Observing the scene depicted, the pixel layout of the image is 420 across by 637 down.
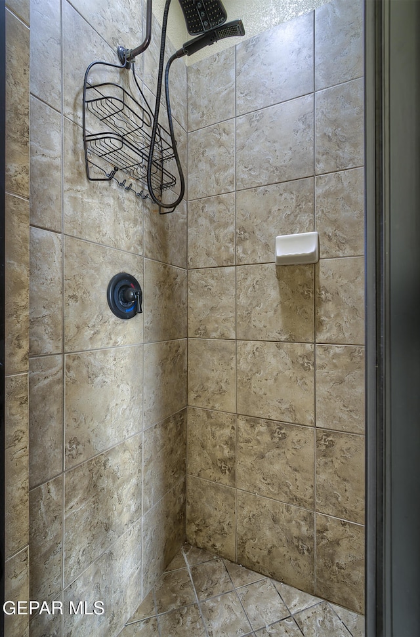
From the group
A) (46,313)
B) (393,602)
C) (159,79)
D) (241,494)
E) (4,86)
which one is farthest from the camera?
(241,494)

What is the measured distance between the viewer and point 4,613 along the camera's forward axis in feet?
1.82

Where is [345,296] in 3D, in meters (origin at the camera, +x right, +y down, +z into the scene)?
(0.52, -0.09, 1.09)

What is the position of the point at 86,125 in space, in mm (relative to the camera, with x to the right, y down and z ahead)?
(-368, -577, 851)

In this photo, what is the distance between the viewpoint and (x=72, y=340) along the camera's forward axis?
82 centimetres

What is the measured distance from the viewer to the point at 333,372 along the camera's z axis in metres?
1.11

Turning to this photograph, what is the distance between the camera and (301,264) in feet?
3.78

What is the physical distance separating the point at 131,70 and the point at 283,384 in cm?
133

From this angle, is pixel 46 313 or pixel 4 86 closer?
pixel 4 86

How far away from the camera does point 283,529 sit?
1.19 meters

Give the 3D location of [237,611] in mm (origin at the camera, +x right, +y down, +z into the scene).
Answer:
(104, 1090, 1059)

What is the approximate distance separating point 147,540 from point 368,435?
1.13 meters

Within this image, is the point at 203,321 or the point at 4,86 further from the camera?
the point at 203,321

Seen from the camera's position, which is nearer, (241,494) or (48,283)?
(48,283)

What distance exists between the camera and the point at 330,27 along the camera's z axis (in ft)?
3.62

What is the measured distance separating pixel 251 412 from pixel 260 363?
22 cm

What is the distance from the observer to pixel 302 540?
115cm

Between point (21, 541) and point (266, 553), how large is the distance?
1.04 meters

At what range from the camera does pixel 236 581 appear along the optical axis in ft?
3.89

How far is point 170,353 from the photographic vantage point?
1.28 meters

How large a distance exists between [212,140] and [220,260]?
58 cm

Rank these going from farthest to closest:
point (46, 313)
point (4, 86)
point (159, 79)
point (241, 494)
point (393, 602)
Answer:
point (241, 494)
point (159, 79)
point (46, 313)
point (4, 86)
point (393, 602)

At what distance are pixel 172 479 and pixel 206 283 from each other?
3.01 feet
